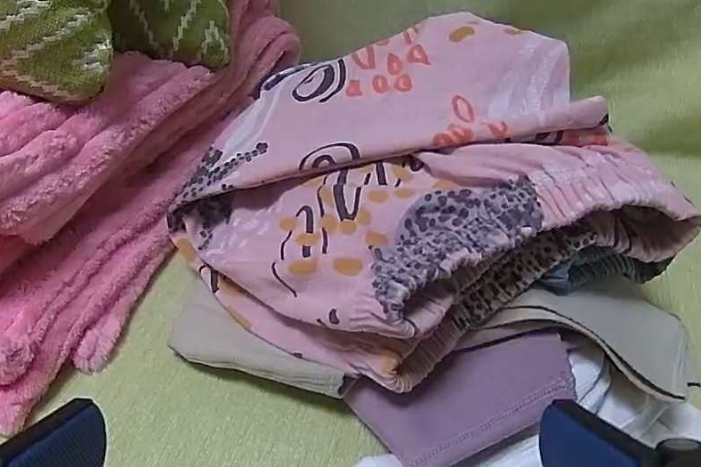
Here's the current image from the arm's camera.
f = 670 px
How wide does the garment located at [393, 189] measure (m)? 0.191 metres
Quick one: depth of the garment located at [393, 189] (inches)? 10.6 inches
